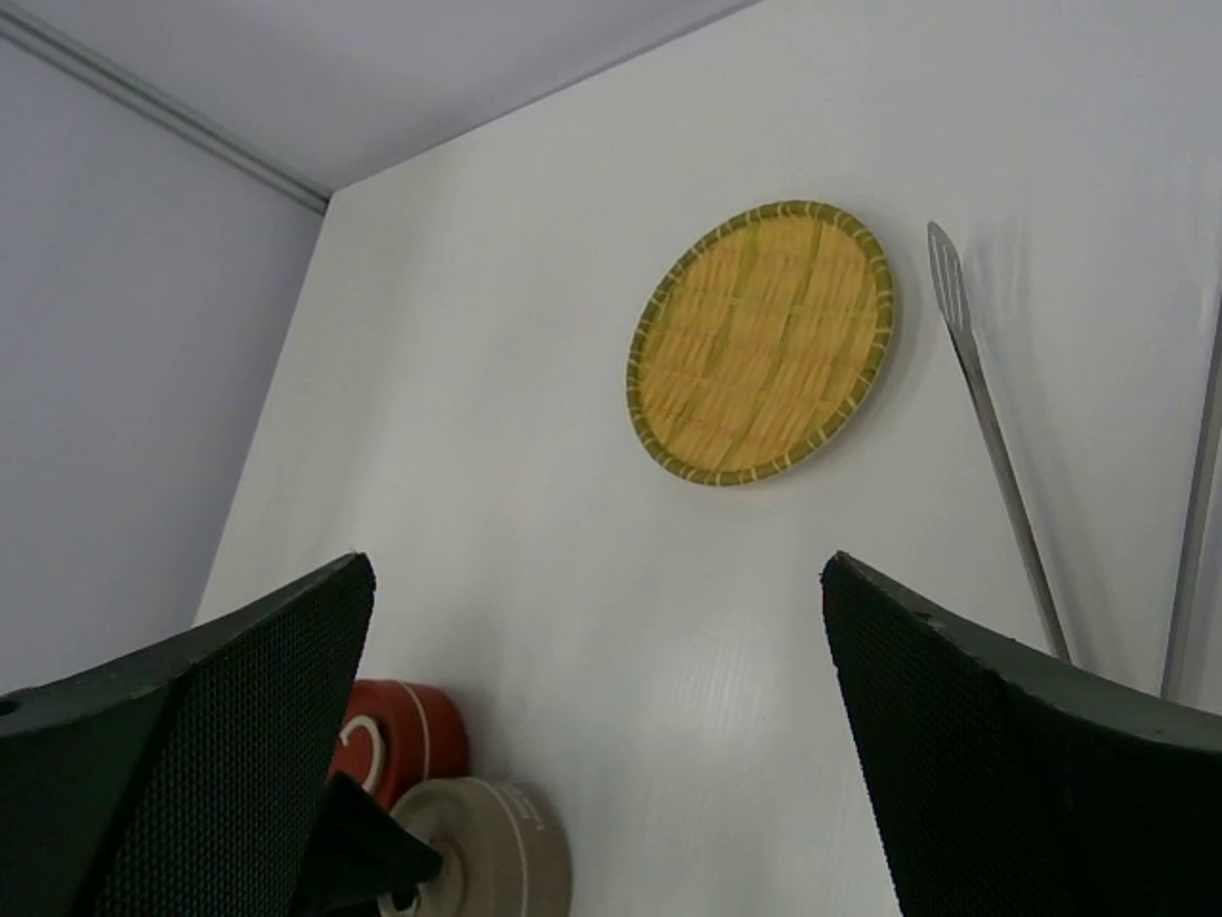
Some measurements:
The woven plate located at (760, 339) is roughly 0.174 metres across.
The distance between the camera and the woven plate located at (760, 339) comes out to 0.448 metres.
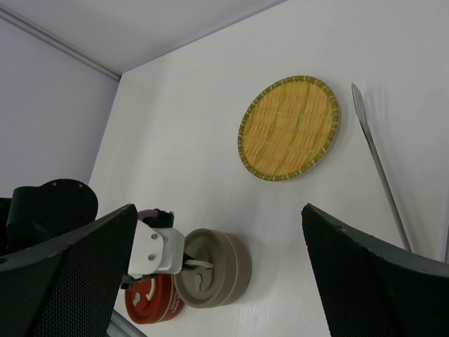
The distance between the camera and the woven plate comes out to 0.447 metres.
